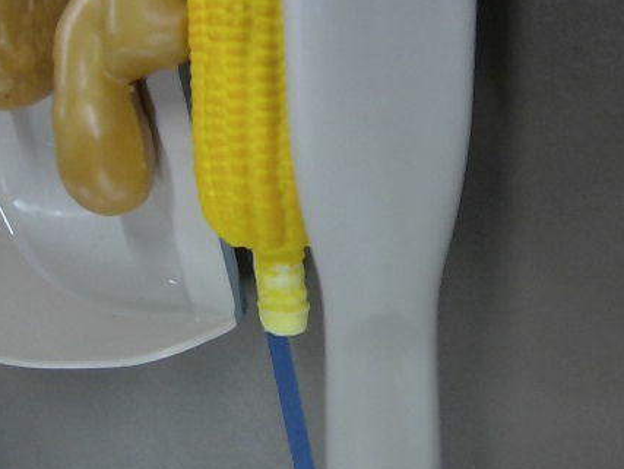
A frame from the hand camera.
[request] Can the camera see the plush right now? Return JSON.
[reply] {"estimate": false}
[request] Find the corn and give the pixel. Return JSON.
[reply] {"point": [240, 97]}
